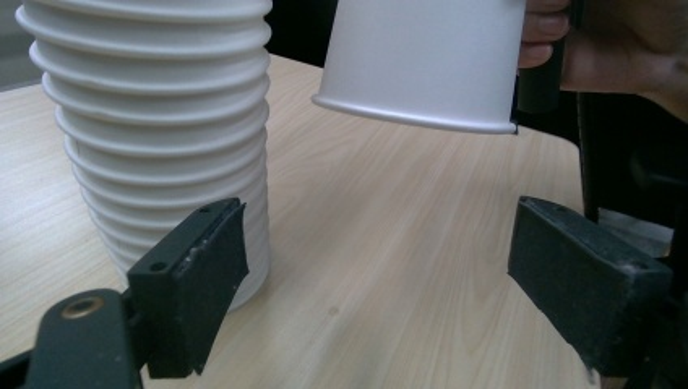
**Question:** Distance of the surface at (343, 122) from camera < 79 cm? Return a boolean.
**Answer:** True

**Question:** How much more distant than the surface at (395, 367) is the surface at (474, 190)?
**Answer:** Around 15.4 cm deeper.

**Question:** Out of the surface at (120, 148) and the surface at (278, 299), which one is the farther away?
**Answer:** I'd go with the surface at (278, 299).

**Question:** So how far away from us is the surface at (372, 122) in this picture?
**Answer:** Estimated at 43.9 cm.

